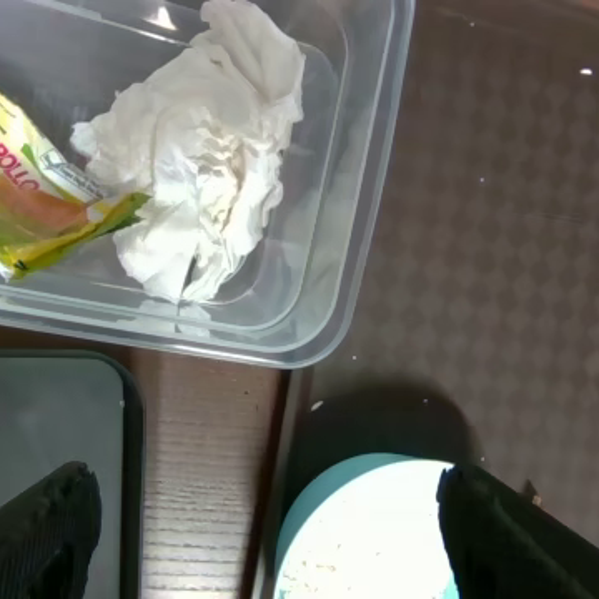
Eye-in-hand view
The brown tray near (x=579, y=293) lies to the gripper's right.
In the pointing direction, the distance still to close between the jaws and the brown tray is 20 centimetres.
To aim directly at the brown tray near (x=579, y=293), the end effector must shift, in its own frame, down.
